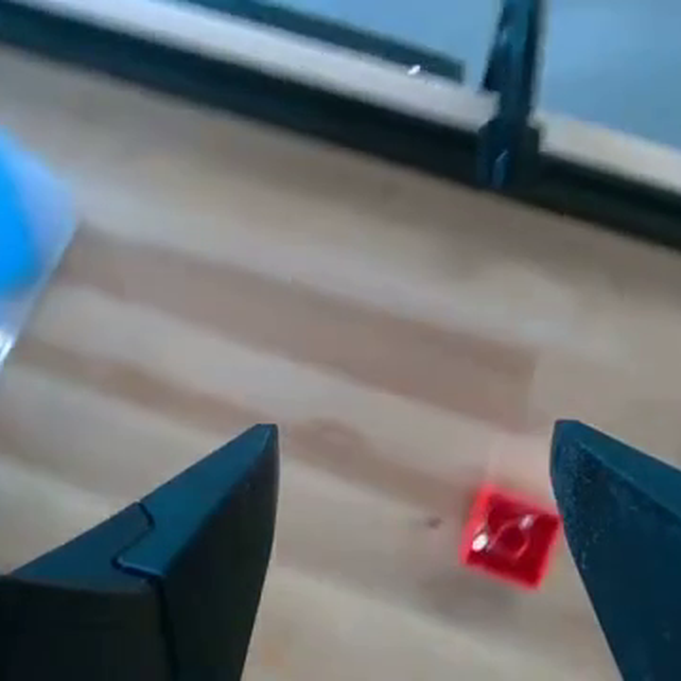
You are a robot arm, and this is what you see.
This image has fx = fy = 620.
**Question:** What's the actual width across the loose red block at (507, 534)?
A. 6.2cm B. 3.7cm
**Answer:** B

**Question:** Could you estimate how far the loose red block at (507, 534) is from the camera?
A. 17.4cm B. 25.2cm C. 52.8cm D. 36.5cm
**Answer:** B

